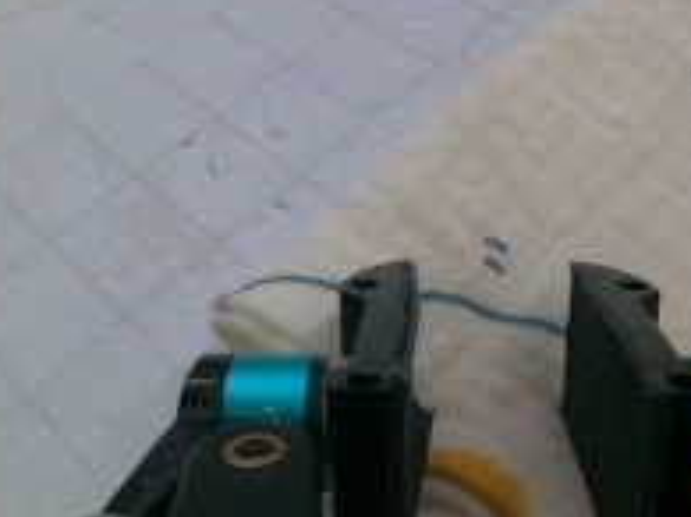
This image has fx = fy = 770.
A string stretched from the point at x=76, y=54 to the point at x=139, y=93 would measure 2.0 cm.
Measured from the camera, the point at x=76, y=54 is 16.8 cm away.
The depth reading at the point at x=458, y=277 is 9.8 cm.
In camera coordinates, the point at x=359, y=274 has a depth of 9.2 cm.
